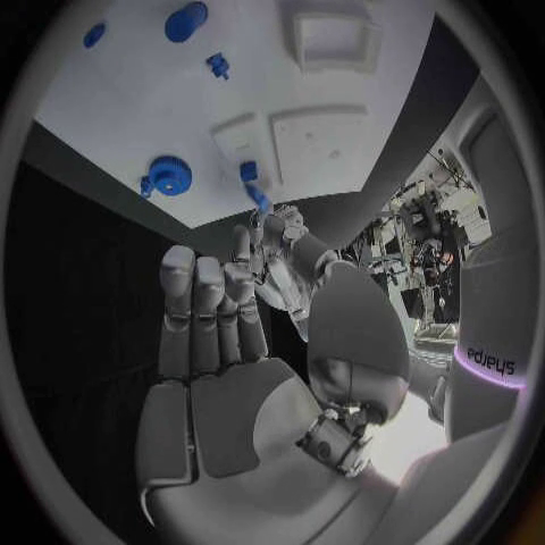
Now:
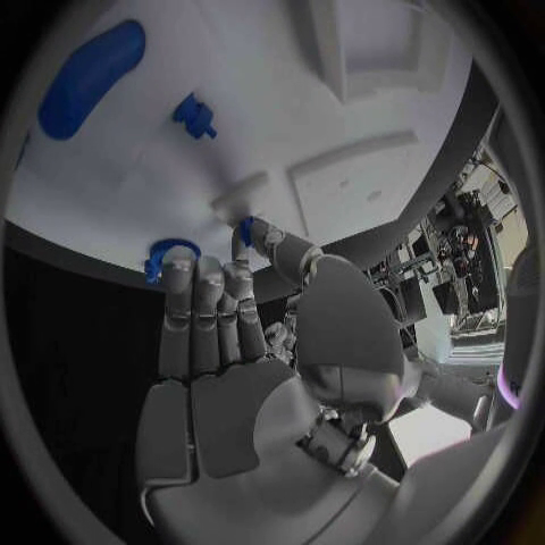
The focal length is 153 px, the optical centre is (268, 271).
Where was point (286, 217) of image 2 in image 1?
[265, 157]
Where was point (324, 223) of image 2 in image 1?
[295, 171]
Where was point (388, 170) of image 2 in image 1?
[346, 133]
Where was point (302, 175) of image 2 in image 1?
[279, 120]
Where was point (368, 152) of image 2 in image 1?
[327, 114]
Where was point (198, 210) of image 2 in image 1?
[199, 133]
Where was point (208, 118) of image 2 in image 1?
[226, 68]
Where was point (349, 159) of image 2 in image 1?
[313, 116]
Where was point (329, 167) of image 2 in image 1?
[298, 118]
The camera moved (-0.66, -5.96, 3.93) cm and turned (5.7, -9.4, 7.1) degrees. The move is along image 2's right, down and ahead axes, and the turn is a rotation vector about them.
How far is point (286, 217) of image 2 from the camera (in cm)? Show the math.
In image 1: (265, 157)
Lens distortion: too large to triangulate
Depth ≈ 15.7 cm
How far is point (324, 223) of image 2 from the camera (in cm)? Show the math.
In image 1: (295, 171)
Lens distortion: too large to triangulate
Depth ≈ 17.6 cm
